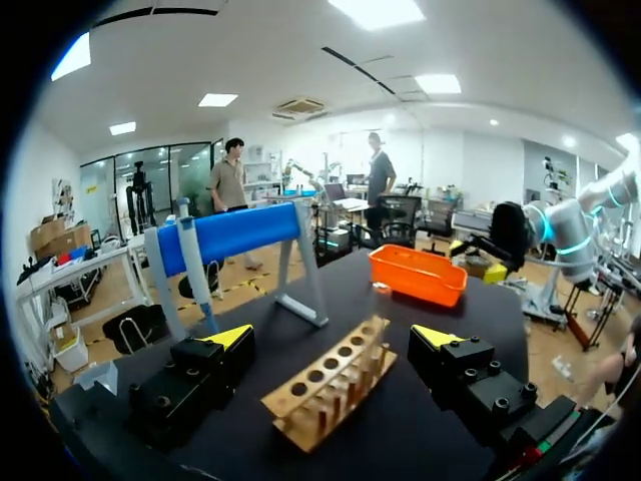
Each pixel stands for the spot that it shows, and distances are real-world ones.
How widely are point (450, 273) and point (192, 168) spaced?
6.07 metres

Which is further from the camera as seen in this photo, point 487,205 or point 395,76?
point 487,205

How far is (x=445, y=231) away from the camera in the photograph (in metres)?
2.29

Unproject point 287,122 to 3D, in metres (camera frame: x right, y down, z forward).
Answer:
(-1.088, -3.238, 4.594)

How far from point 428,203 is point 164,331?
4209 mm

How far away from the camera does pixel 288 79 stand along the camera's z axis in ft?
7.67

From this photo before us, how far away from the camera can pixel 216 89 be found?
7.220 ft

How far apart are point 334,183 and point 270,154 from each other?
120.38 inches

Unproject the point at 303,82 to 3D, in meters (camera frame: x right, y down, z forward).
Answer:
(-0.414, -2.573, 2.482)

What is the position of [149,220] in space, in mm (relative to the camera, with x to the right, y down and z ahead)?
(-2522, -420, 2139)

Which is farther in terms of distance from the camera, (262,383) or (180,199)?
(262,383)

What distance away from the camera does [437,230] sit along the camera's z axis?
233.7cm

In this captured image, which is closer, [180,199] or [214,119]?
[180,199]

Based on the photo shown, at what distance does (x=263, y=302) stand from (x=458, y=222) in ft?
5.70

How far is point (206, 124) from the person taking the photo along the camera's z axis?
12.468ft

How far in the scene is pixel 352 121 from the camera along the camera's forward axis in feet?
14.93

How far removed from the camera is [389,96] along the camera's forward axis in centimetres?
295.5

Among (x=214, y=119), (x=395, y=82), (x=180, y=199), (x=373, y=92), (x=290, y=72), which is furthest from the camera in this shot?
(x=214, y=119)

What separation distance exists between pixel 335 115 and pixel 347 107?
0.36m

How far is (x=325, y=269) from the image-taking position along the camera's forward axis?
74.4 cm

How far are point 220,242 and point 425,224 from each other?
258.7cm

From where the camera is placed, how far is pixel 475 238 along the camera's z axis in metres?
0.35

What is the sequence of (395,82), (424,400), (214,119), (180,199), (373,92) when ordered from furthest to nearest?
(214,119) → (373,92) → (395,82) → (424,400) → (180,199)
